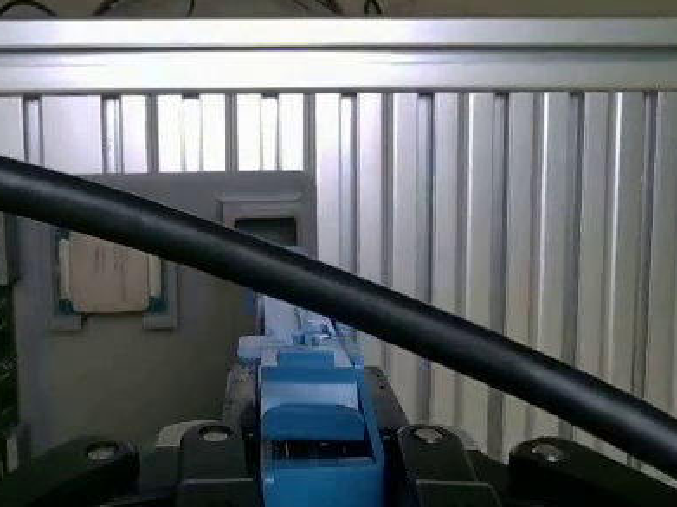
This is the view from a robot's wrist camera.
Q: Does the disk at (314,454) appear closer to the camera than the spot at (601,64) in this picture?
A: Yes.
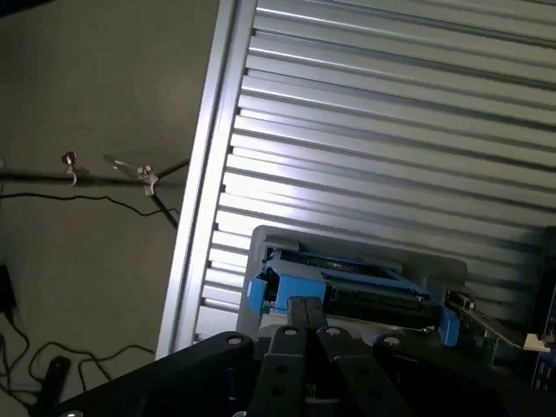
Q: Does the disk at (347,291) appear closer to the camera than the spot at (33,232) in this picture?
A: Yes.
